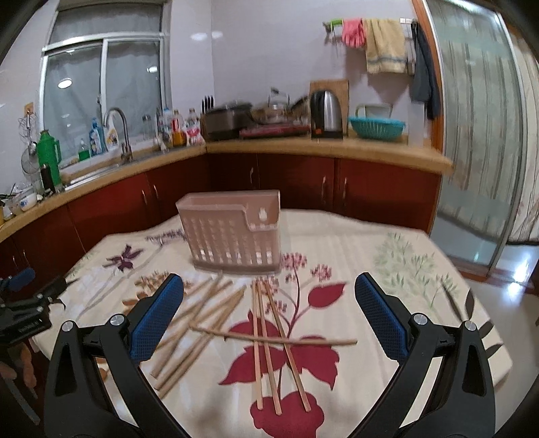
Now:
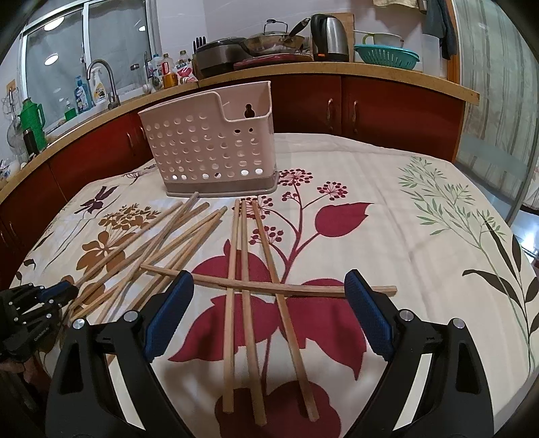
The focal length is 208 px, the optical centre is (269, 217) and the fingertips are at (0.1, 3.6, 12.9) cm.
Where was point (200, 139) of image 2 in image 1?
[229, 238]
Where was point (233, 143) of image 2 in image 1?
[252, 243]
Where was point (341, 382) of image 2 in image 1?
[323, 391]
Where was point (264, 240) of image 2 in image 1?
[275, 311]
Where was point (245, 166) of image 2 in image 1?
[260, 258]
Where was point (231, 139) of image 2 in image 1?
[251, 240]
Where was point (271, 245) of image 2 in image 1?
[279, 314]
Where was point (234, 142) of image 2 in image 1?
[253, 242]
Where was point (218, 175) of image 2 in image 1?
[239, 261]
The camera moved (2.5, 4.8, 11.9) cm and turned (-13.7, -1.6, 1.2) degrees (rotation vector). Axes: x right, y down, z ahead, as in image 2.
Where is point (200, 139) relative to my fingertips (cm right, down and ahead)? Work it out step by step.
Same point in image 1: (229, 238)
Lens distortion: too large to triangulate
Depth ≈ 23.9 cm
Right of the camera ≈ -8.7 cm
Down from the camera ≈ -9.8 cm
From the fingertips = (right, down, depth) − fingertips = (-8.7, -9.8, 23.9) − (0.1, 3.6, 12.9) = (-8.8, -13.4, 11.0) cm
Is that point where the fingertips would close? no
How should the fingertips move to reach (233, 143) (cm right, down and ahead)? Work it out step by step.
Same point in image 1: (252, 243)
Lens distortion: too large to triangulate
Depth ≈ 24.1 cm
Right of the camera ≈ -4.5 cm
Down from the camera ≈ -9.0 cm
From the fingertips = (right, down, depth) − fingertips = (-4.5, -9.0, 24.1) − (0.1, 3.6, 12.9) = (-4.6, -12.6, 11.2) cm
Is that point where the fingertips would close? no
